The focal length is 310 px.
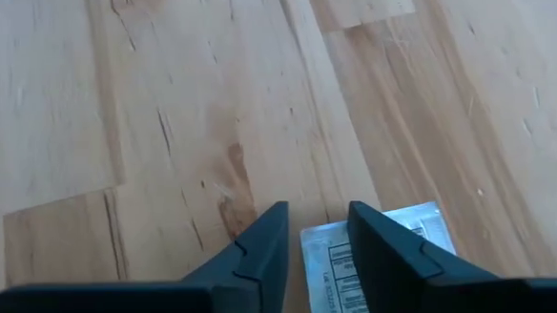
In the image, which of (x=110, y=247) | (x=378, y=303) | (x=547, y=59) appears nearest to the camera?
(x=378, y=303)

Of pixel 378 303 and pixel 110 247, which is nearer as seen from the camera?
pixel 378 303

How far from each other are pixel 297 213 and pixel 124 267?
5.8cm

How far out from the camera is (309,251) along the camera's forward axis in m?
0.099

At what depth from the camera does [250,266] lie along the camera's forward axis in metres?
0.063

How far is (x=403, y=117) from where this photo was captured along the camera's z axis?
11.4cm

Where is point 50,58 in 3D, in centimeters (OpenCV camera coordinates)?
(-8.1, -3.5, 11.4)

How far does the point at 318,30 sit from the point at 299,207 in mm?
68

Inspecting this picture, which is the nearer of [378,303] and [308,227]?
[378,303]

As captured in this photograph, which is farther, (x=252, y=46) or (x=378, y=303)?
(x=252, y=46)

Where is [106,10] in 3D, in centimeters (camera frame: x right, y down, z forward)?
(-6.4, -5.4, 11.8)

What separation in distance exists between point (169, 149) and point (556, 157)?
0.475ft

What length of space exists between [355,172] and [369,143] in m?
0.012

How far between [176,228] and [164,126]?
35 millimetres

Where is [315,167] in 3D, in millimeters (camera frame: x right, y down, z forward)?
(13, 4, 109)

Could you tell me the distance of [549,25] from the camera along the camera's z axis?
4.91 inches

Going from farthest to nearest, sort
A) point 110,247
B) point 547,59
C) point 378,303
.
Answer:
point 547,59 > point 110,247 > point 378,303

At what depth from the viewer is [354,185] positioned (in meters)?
0.108

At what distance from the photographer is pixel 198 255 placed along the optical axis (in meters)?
0.102

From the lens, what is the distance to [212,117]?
0.365 feet

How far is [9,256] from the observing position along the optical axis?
10.0cm

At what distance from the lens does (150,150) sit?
108 mm

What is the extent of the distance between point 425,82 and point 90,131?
12.3cm
